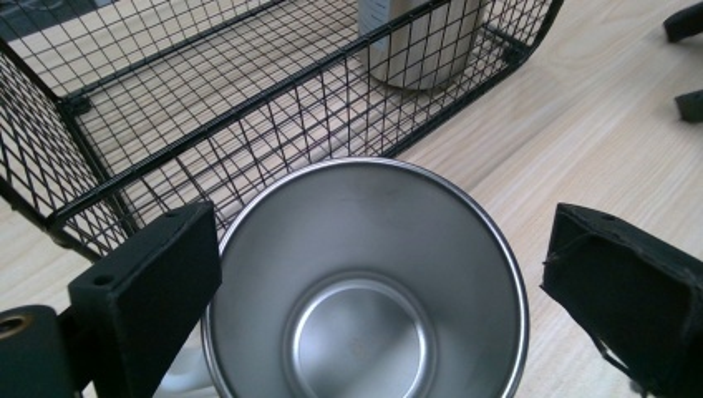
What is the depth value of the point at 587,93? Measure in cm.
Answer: approx. 27.7 cm
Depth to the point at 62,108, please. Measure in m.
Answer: approx. 0.271 m
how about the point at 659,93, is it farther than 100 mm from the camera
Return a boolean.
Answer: true
